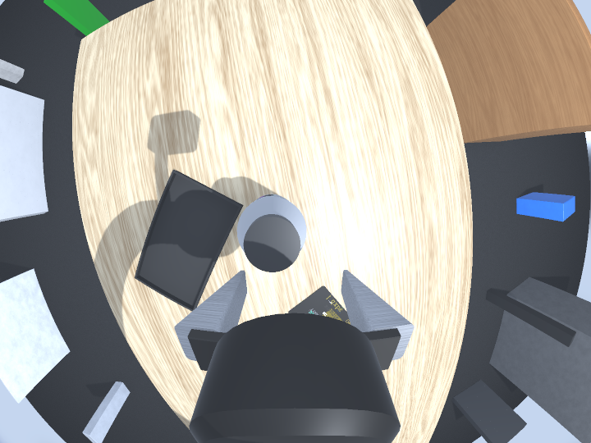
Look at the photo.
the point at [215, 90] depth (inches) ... 8
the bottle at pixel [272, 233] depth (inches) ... 5
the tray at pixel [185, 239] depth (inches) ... 9
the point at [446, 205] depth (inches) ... 10
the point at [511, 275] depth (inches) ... 47
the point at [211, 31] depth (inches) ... 8
